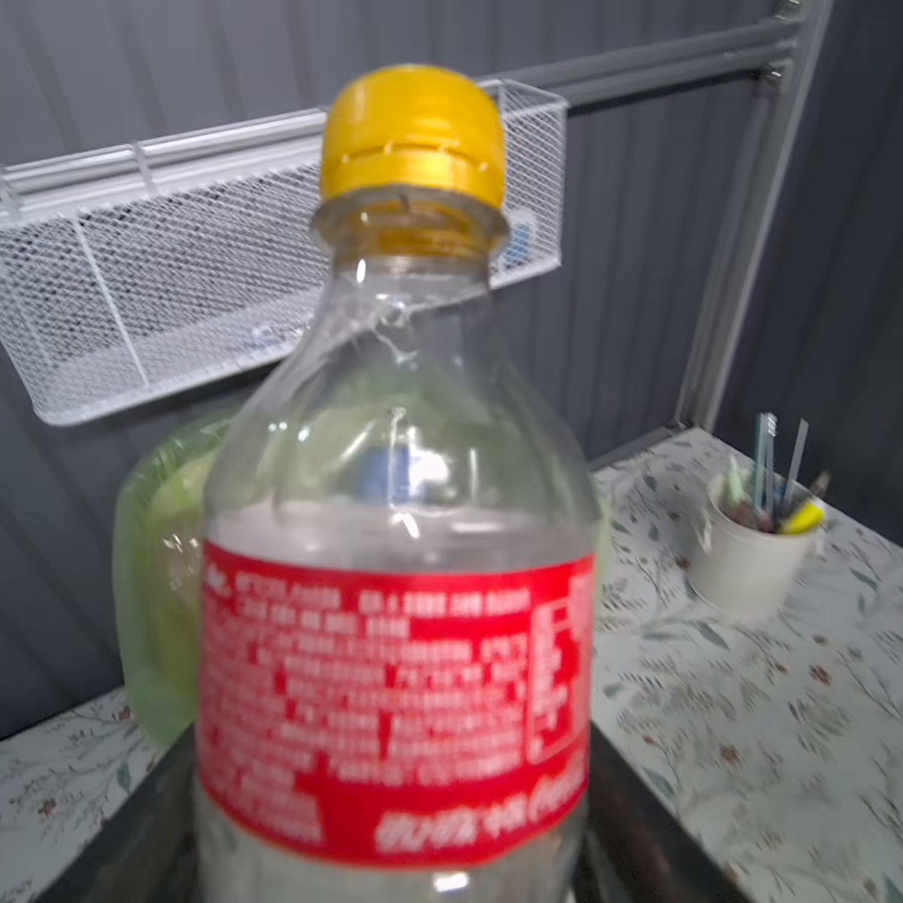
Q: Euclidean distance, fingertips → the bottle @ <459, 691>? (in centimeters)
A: 4.4 cm
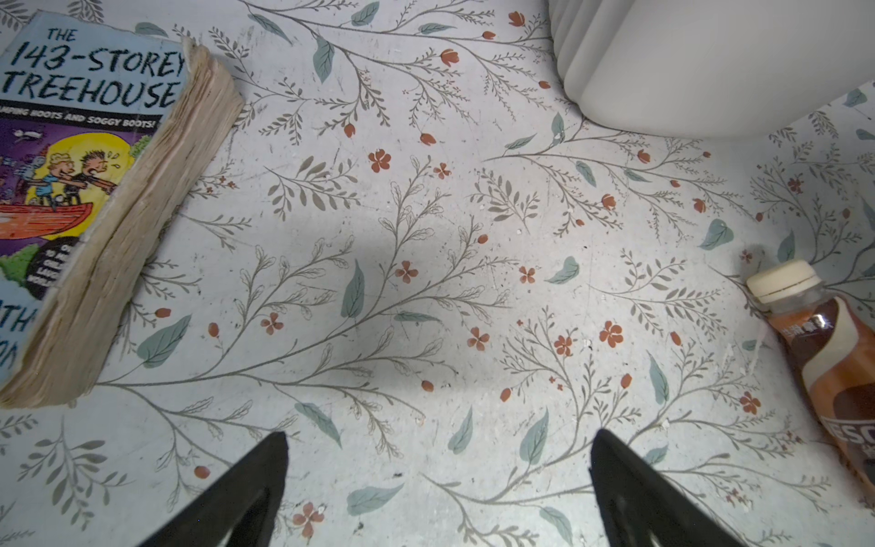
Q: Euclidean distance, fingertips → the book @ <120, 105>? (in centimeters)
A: 24.9 cm
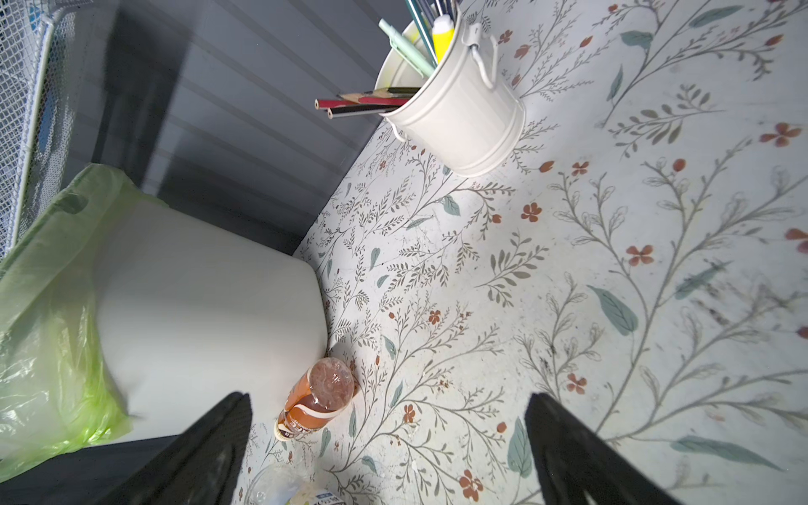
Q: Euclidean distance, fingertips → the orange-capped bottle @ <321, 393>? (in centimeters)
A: 23.9 cm
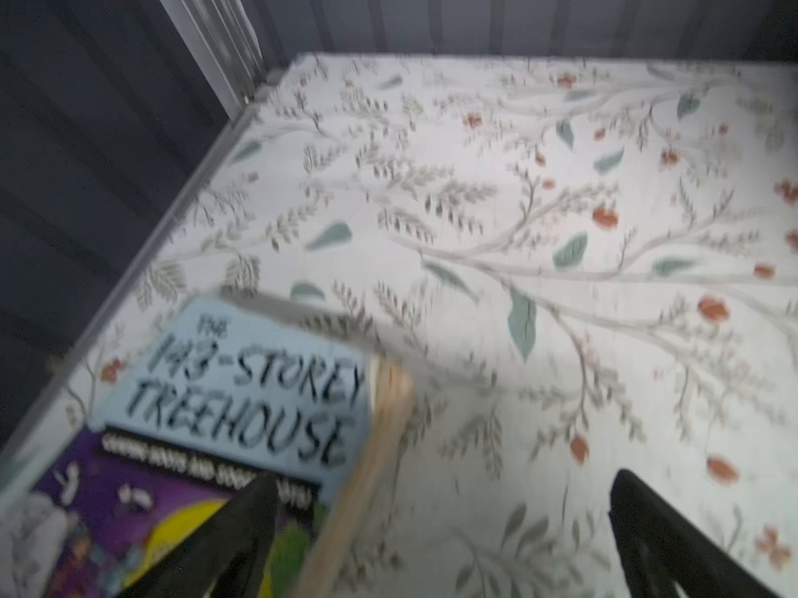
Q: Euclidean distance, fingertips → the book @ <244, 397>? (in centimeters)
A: 9.5 cm
